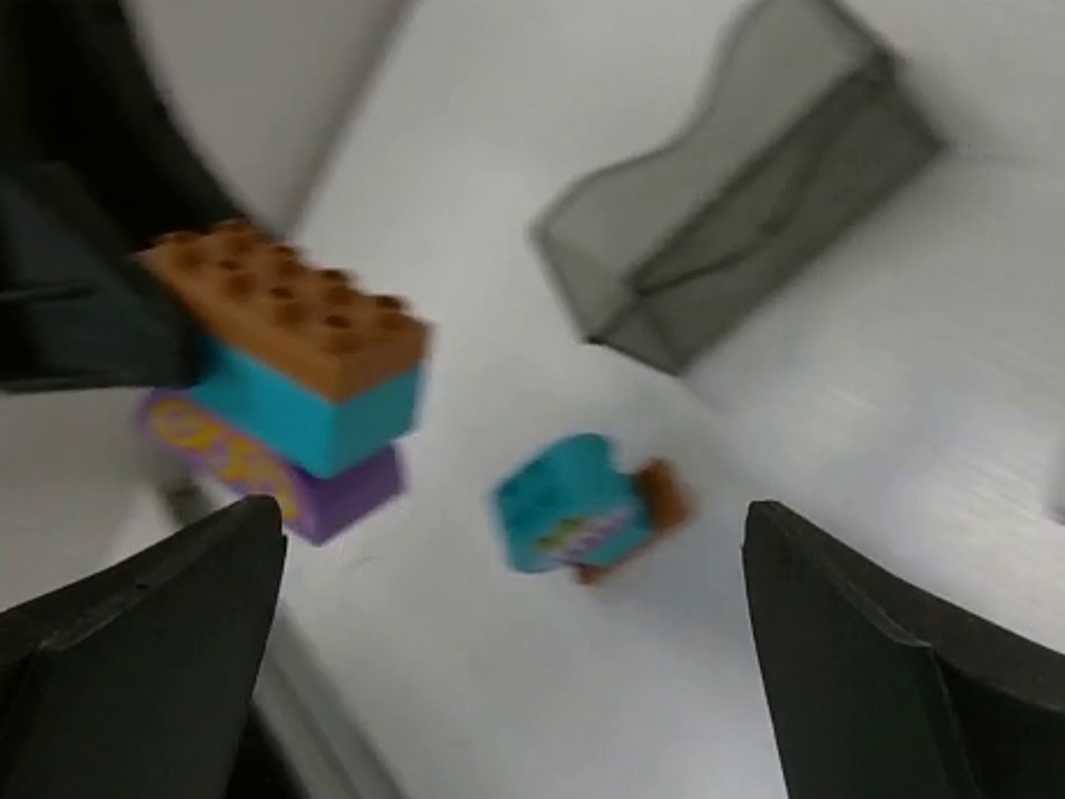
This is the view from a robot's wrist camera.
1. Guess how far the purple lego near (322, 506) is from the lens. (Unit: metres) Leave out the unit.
0.200
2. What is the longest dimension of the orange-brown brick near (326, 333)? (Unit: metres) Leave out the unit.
0.064
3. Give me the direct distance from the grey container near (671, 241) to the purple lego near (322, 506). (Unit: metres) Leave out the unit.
0.290
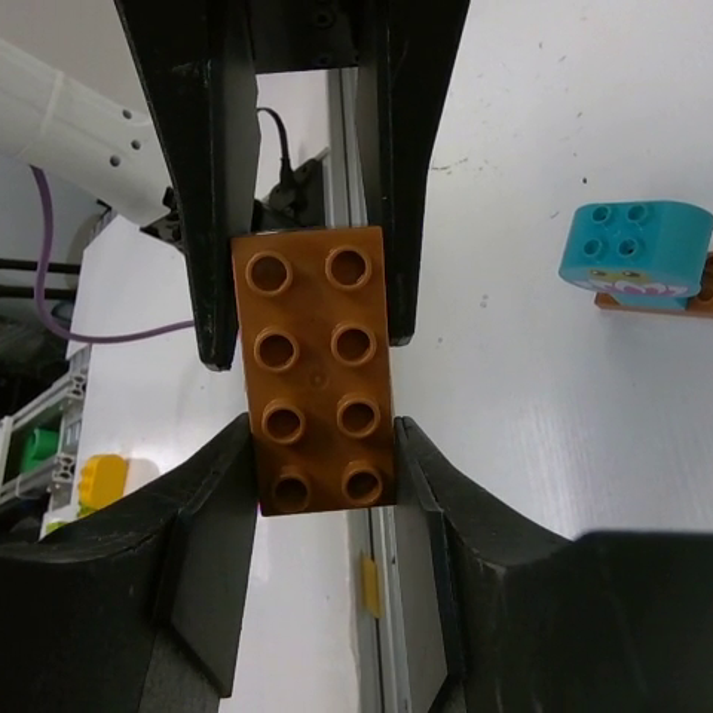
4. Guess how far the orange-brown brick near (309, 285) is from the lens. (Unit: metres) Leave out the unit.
0.121
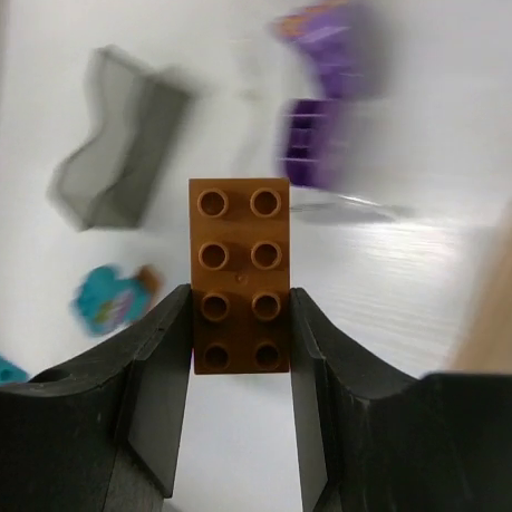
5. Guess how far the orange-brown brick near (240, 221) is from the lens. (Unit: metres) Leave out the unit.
0.134
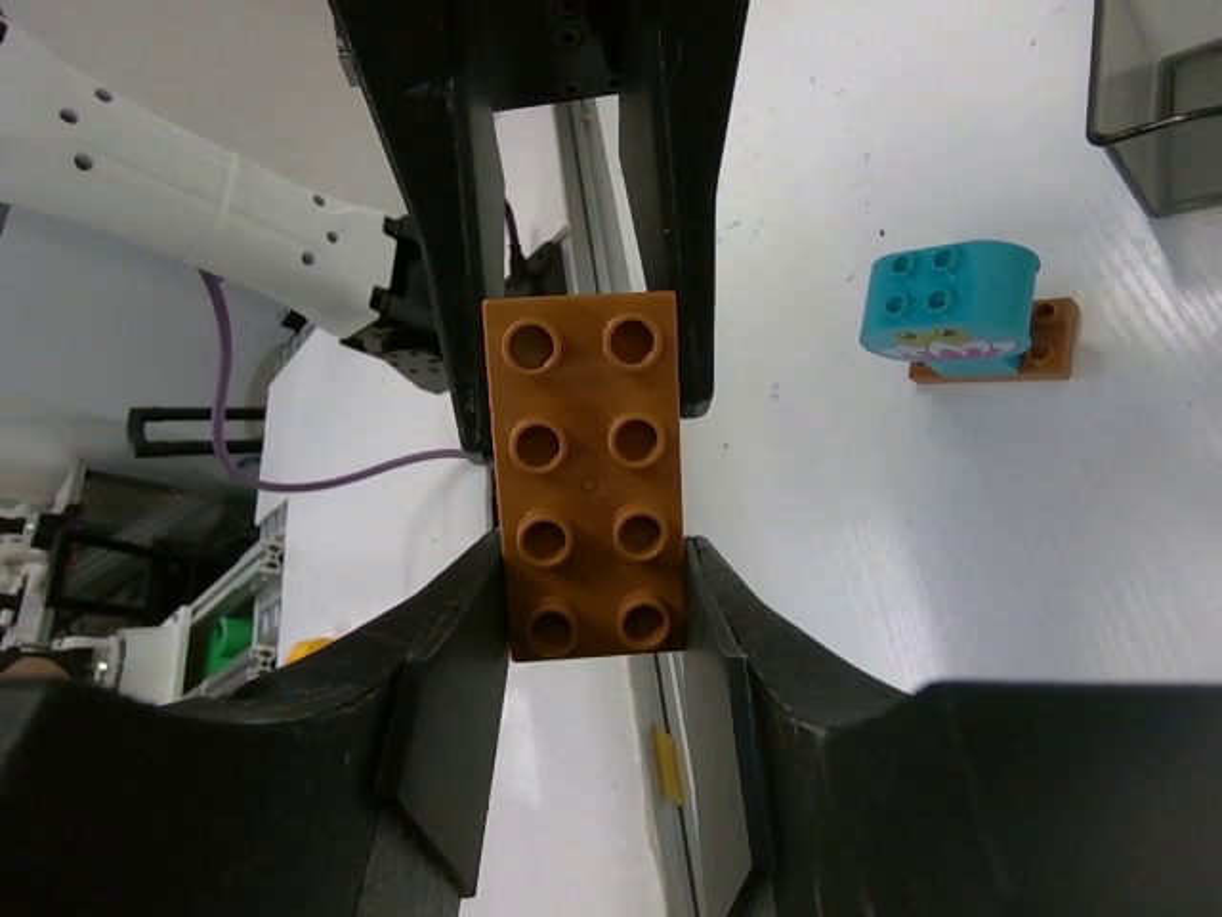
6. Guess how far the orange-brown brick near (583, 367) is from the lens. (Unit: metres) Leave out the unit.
0.122
